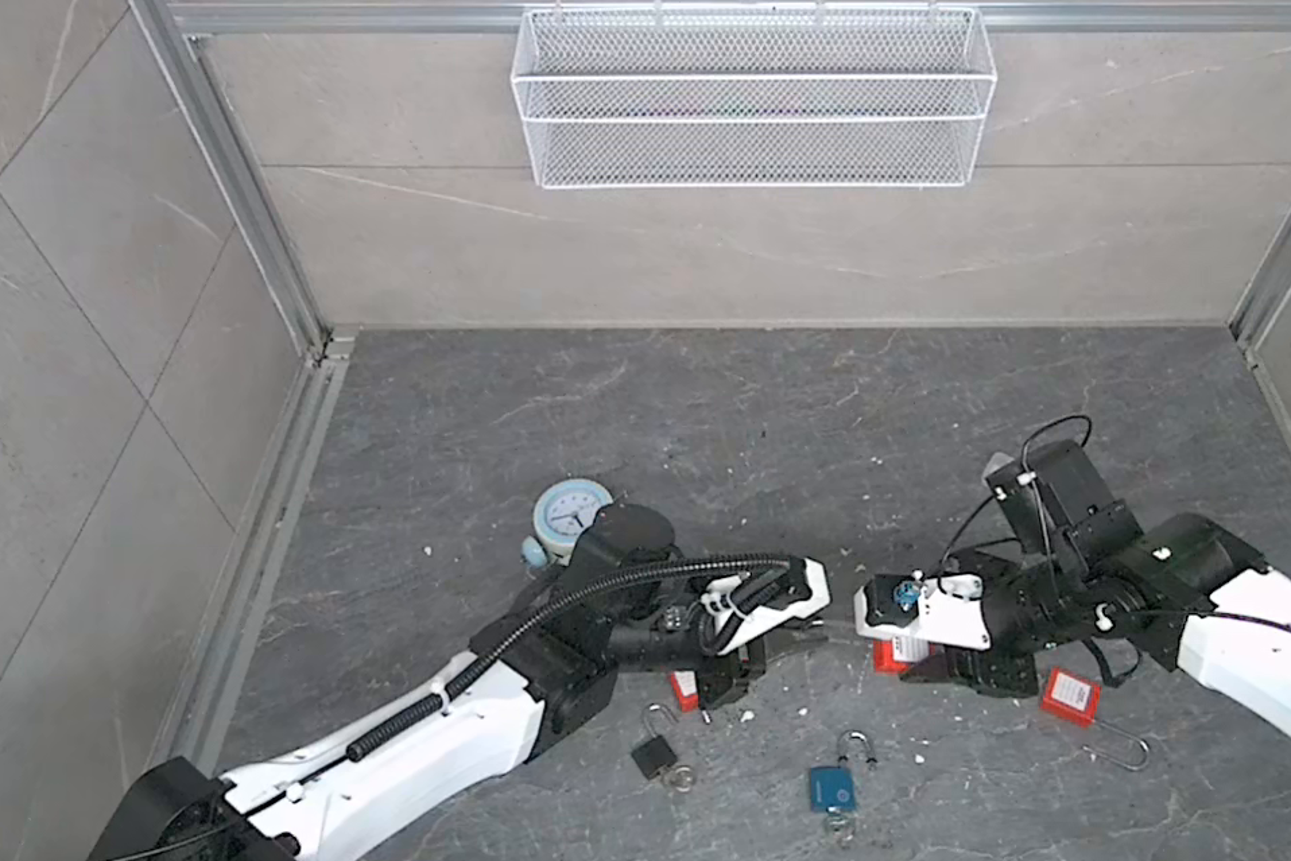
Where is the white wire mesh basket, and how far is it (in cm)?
(864, 94), 91.8 cm
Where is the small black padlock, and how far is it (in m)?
(655, 755), 0.893 m
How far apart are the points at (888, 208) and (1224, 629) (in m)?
0.716
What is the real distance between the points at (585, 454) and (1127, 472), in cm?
61.3
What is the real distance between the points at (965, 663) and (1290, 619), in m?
0.233
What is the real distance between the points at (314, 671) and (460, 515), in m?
0.211
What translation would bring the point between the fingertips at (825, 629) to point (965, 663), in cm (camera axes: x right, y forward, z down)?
9.4, -7.1, 0.9
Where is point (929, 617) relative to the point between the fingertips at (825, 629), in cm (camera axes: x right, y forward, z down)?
6.0, -11.0, -3.2
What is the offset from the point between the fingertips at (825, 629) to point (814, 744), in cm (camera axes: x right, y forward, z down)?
0.1, 12.4, 13.2
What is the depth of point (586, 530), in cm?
63.7
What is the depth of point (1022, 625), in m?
0.670
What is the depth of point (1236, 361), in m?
1.219
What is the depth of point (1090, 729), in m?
0.905
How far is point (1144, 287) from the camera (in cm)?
123.5
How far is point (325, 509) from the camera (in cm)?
106.8
